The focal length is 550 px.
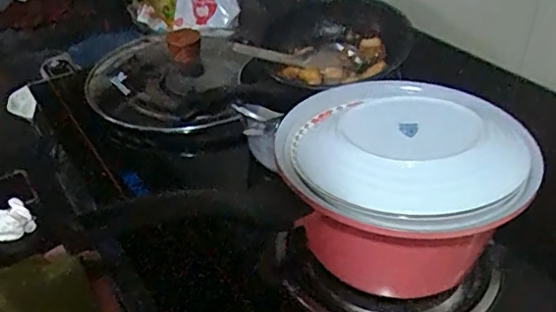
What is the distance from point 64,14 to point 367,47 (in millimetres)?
979

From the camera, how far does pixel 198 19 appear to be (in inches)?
43.29

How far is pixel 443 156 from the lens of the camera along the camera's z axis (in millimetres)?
386

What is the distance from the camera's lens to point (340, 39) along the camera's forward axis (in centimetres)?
66.5

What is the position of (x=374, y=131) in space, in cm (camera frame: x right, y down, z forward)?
(7.8, -1.9, 44.5)

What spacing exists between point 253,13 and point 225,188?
0.529 meters

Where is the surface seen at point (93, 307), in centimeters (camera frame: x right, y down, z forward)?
(-19.5, 16.1, 58.4)

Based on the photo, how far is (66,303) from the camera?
58.8 centimetres

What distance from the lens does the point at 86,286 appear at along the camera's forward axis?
1.962ft

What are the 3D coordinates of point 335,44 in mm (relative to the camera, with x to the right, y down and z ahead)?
(68, -132, 654)

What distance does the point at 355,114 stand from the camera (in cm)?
47.5

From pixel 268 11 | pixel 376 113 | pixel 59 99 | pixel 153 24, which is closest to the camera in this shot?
pixel 376 113

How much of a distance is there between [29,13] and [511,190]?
4.265ft

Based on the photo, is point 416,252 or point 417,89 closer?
point 416,252

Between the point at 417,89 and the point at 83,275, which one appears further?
the point at 83,275

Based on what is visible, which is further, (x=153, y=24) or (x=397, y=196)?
(x=153, y=24)

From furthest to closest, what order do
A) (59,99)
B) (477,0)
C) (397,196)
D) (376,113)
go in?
(59,99)
(477,0)
(376,113)
(397,196)

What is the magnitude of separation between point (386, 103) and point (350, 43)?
201 mm

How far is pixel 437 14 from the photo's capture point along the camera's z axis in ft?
2.275

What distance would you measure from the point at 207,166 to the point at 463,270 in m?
0.354

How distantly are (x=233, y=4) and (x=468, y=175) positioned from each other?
812 mm

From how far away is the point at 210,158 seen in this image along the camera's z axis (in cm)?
67.8

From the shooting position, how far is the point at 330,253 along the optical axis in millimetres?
442
